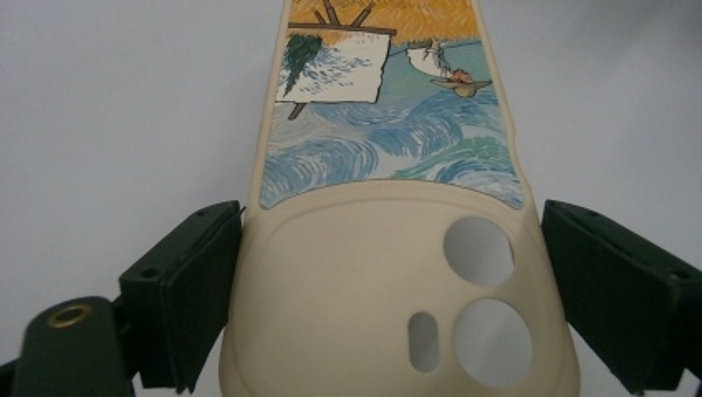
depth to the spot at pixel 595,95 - 8 in
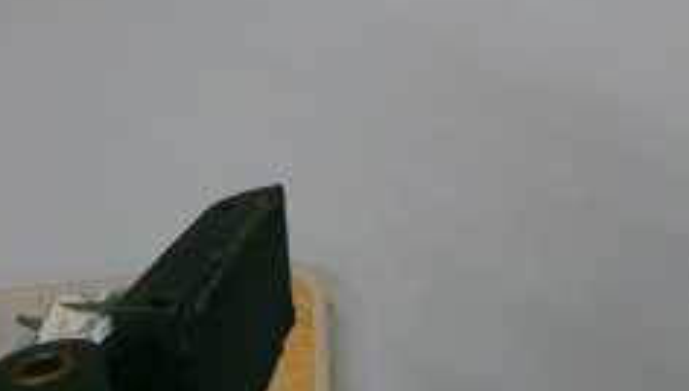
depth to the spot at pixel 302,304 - 7 in
